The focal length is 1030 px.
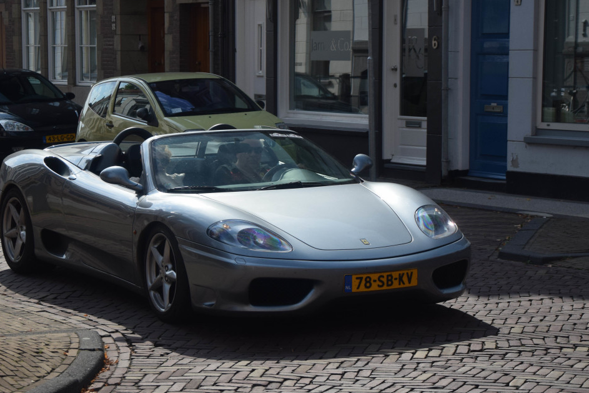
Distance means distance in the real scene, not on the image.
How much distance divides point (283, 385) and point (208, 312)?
1.10m

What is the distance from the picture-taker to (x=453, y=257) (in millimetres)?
6481

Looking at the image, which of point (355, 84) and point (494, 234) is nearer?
point (494, 234)

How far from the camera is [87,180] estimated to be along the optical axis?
7.70m

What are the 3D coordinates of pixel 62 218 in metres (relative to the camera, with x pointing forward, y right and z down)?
(7.84, -1.78, 0.17)

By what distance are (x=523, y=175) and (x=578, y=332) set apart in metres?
6.90

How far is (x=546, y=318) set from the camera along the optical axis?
265 inches

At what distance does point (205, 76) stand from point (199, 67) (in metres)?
6.25

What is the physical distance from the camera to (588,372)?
5440 millimetres

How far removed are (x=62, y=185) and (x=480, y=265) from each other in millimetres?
3521

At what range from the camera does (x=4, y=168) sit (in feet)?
29.0

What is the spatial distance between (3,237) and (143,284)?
7.95ft

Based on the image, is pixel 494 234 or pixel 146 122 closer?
pixel 494 234

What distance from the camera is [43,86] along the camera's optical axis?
721 inches

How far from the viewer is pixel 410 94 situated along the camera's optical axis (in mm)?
15372

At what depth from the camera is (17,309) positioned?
7.06 meters

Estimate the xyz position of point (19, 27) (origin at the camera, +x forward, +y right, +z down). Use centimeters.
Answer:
(2605, -701, -432)

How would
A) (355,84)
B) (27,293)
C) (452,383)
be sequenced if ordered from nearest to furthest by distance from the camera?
(452,383)
(27,293)
(355,84)

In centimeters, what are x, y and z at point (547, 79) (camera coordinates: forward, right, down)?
(1302, 316, -147)

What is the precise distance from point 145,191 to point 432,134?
8090 mm

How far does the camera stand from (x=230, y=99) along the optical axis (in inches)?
559

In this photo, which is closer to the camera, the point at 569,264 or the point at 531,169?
the point at 569,264

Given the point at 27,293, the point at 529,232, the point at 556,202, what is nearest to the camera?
the point at 27,293
